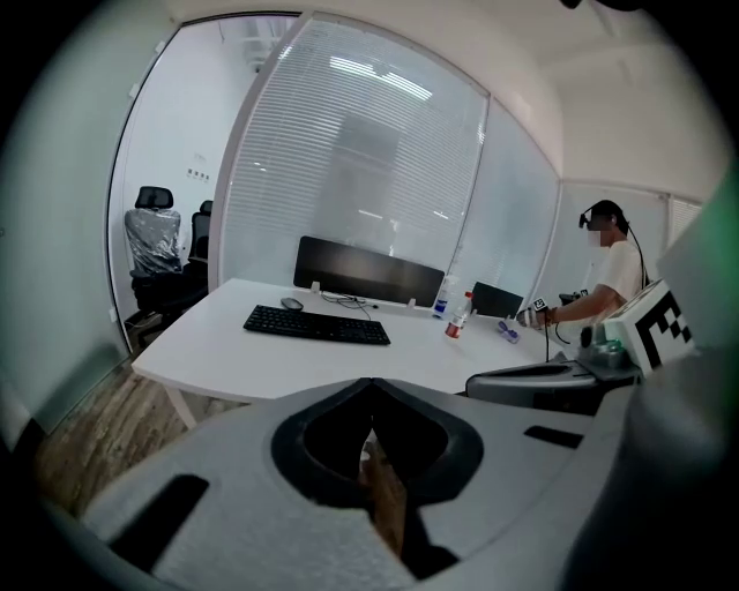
From the camera's point of view, which is nearer: the surface at (375, 262) or the surface at (261, 305)?
the surface at (261, 305)
Measure the surface at (375, 371) to the surface at (329, 230), straight line.
63.2 centimetres
How far off is the surface at (297, 271) from whoever took this picture?
74.5 centimetres
Can you tell how much farther the camera is from the surface at (425, 244) than from the surface at (375, 371)?
49.8 centimetres
The surface at (284, 313) — depth?
51.9 centimetres
